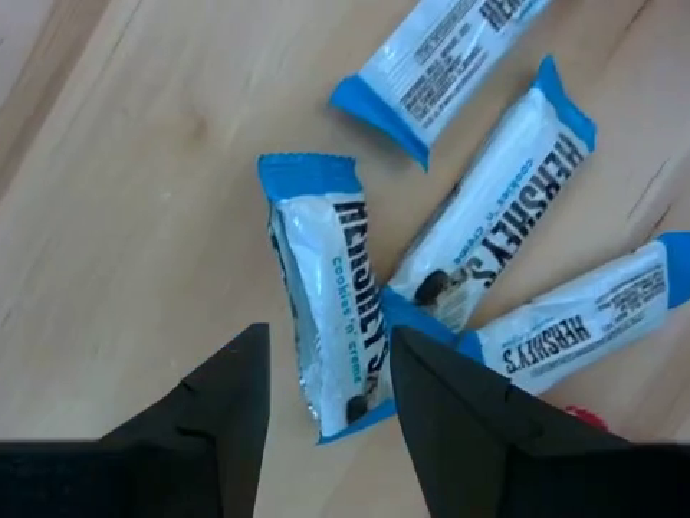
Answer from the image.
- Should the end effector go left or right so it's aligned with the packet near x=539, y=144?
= right
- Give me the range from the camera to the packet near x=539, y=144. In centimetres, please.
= 13.8
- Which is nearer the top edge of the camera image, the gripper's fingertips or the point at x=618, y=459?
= the gripper's fingertips
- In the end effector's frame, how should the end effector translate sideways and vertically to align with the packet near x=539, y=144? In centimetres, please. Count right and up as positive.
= [6.4, 4.2]
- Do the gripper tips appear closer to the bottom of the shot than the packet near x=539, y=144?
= yes
